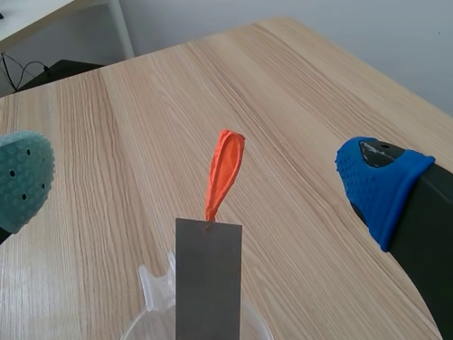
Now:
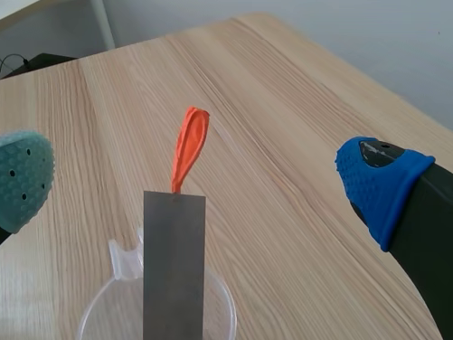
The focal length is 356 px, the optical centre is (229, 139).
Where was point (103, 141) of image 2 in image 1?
[126, 154]
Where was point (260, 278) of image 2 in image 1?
[294, 303]
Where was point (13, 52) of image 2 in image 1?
[34, 60]
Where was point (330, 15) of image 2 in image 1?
[352, 17]
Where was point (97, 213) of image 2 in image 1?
[122, 231]
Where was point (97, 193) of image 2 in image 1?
[122, 208]
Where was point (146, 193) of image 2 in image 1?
[177, 220]
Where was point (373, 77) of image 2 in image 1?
[397, 79]
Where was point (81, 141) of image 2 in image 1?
[105, 154]
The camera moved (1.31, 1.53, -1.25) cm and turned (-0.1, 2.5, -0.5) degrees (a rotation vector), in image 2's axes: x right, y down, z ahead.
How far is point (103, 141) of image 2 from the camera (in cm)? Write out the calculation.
Match in image 1: (126, 154)
Lens distortion: small
With the camera's turn undone = (126, 154) rotated by (0.1, -2.5, 0.5) degrees = (109, 153)
Parallax in y = 153 − 141 = 12 px
Pixels from centre = 153 − 139 = 14 px
Depth = (focal length × move down − pixels from centre × move ahead) / parallax = (356 × 1.53 − 14 × (-1.25)) / 12 = (544.68 − (-17.5)) / 12 = 562.18 / 12 = 46.8 cm
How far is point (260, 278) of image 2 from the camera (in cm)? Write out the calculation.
Match in image 1: (294, 303)
Lens distortion: small
With the camera's turn undone = (294, 303) rotated by (0.1, -2.5, 0.5) degrees = (277, 302)
Parallax in y = 302 − 278 = 24 px
Pixels from centre = 302 − 139 = 163 px
Depth = (focal length × move down − pixels from centre × move ahead) / parallax = (356 × 1.53 − 163 × (-1.25)) / 24 = (544.68 − (-203.75)) / 24 = 748.43 / 24 = 31.2 cm
